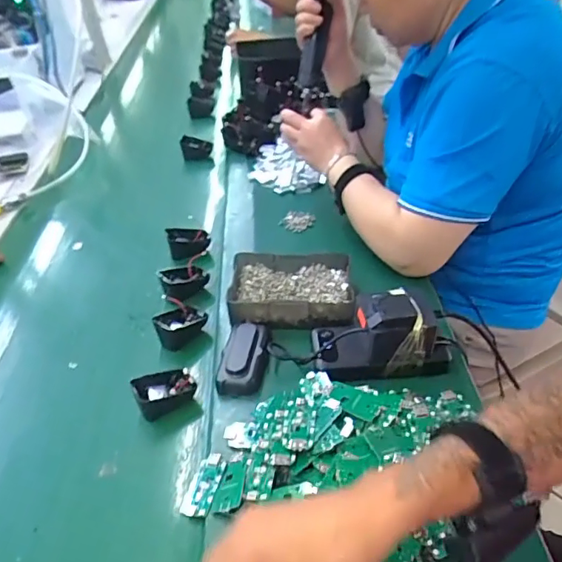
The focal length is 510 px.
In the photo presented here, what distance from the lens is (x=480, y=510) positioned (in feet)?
1.04

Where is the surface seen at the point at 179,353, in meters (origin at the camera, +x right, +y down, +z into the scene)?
(-0.131, 0.096, 0.652)

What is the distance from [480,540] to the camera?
320 mm

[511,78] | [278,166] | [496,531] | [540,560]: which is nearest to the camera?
[496,531]

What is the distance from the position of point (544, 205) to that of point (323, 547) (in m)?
0.60

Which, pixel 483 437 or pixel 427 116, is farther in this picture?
pixel 427 116

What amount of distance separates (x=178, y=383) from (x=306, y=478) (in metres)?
0.19

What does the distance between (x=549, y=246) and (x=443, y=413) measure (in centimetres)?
36.9

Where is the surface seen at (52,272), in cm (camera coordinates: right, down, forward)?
(-35.7, -1.0, 81.1)

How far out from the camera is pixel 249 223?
2.946ft

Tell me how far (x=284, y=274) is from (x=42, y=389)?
34.8 centimetres

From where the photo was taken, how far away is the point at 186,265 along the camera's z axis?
2.514 feet

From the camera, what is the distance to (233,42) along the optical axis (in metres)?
1.72

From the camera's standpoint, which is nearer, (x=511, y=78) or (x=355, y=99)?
(x=511, y=78)

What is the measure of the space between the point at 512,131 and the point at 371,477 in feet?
1.55

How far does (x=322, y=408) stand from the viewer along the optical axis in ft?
1.65

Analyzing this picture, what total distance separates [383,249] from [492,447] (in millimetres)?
455

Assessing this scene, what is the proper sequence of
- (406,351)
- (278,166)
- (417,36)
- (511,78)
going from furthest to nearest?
(278,166) > (417,36) > (511,78) > (406,351)

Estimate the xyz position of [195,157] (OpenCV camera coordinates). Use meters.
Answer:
(-0.182, -0.254, 1.138)

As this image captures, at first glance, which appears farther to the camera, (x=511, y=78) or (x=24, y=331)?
(x=24, y=331)

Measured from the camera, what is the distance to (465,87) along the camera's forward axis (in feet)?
2.12

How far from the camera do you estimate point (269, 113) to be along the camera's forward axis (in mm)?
1197

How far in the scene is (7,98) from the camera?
4.157 feet
